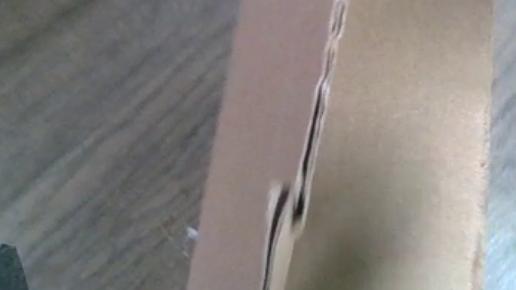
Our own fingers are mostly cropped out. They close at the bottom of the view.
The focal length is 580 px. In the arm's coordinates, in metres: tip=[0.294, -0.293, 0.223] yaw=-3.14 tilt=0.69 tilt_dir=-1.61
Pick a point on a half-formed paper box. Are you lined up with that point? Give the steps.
Half-formed paper box: at (334, 289)
Spot straight below the gripper: (288, 263)
Error right in the picture ≈ 0.010 m
Error up in the picture ≈ -0.006 m
Picture right, in the arm's axes = (cos(yaw), sin(yaw)) = (cos(-3.14), sin(-3.14)) = (-1.000, -0.002)
Picture up, in the arm's axes = (-sin(yaw), cos(yaw)) = (0.002, -1.000)
Move = error right × picture right + error up × picture up = 0.010 × (-1.000, -0.002) + (-0.006) × (0.002, -1.000) = (-0.010, 0.006) m
New position = tip + move = (0.294, -0.293) + (-0.010, 0.006) = (0.284, -0.287) m
Length of the move = √((-0.010)² + 0.006²) = 0.012 m
Lined up (within 0.02 m)? 0.012 < 0.02, so yes
